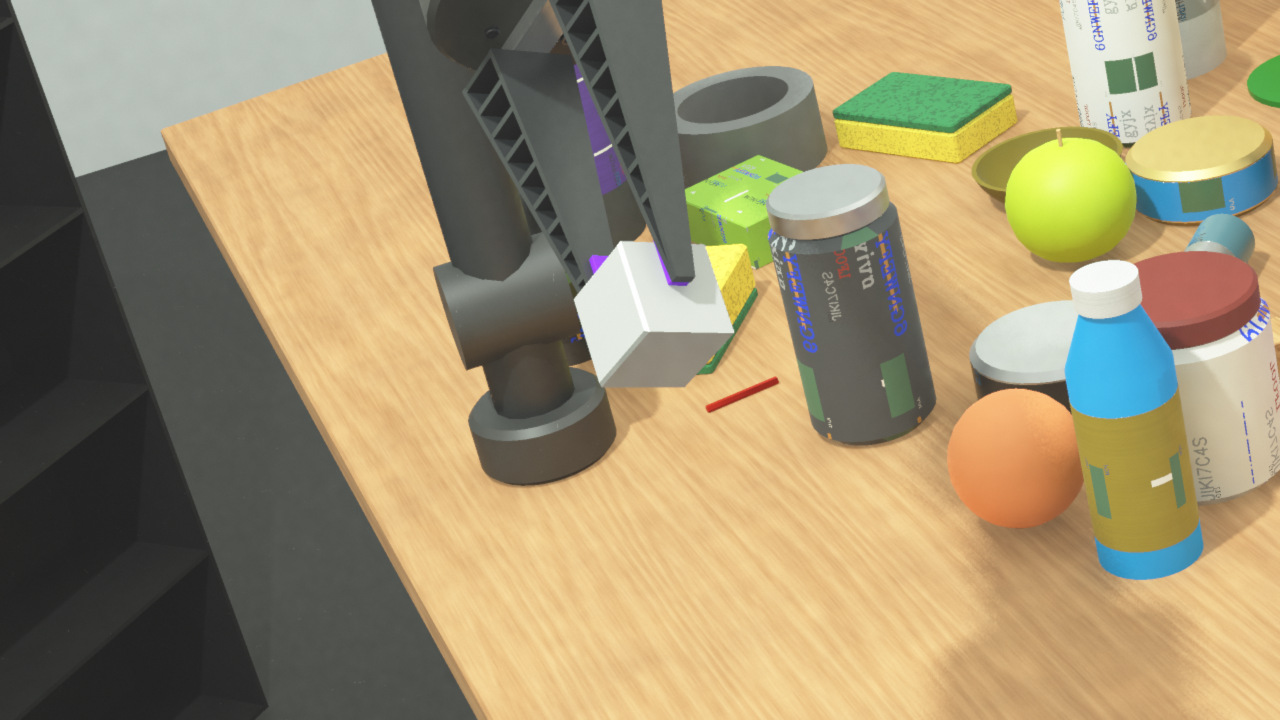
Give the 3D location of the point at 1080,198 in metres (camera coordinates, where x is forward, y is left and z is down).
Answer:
(1.411, -0.247, -0.090)

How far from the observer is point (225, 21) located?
452.6cm

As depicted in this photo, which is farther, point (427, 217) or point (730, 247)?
point (427, 217)

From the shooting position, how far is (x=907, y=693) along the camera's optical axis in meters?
1.117

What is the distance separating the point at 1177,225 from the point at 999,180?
13.3 centimetres

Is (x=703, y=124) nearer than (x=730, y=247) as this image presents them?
No

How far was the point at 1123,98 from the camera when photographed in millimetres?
1556

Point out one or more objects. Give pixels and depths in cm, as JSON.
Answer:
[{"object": "sponge", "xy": [925, 117], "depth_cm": 162.5}]

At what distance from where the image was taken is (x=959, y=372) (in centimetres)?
137.0

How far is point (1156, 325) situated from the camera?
1.154 m

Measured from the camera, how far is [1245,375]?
116.4 cm

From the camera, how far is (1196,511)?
115.3cm

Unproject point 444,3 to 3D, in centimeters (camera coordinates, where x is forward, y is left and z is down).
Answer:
(82.7, 6.4, -11.7)

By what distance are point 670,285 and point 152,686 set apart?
7.355 ft

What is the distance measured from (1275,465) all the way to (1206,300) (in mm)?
92

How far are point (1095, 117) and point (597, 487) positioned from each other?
1.439ft

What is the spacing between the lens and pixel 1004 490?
1.180 meters

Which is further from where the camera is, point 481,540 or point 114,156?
point 114,156
